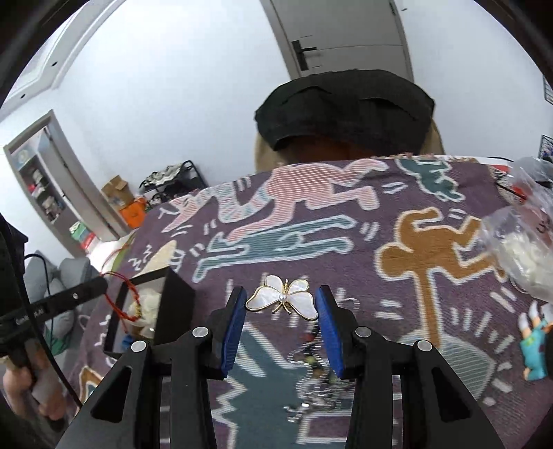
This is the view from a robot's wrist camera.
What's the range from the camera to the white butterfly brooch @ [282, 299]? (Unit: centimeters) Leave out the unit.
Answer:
12
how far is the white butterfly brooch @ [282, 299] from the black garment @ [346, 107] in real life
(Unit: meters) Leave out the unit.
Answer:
0.51
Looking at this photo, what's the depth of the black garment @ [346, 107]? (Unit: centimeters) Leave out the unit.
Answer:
44
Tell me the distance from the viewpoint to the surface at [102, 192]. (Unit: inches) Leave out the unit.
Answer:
74
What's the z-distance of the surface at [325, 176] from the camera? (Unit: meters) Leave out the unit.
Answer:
0.34
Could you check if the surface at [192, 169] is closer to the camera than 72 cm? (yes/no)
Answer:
No.
